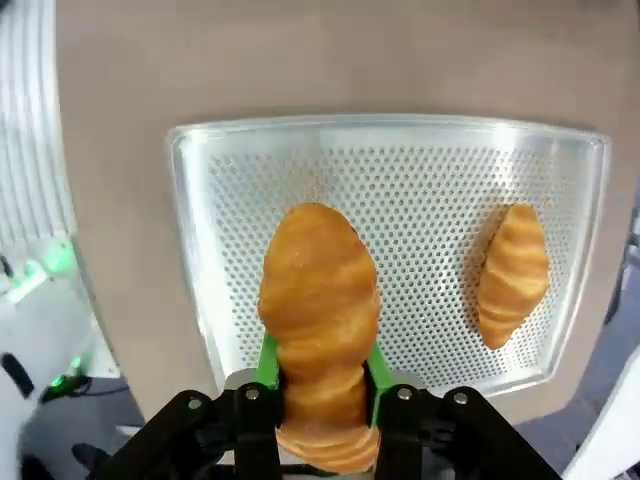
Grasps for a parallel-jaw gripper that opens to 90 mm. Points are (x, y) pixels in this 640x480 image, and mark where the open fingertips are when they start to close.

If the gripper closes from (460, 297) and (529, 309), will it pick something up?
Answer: Yes

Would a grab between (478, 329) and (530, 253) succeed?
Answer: No

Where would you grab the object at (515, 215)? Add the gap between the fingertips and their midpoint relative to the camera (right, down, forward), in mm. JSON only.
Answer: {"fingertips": [[483, 238], [547, 241]], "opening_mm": 77, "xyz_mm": [178, -7, 297]}

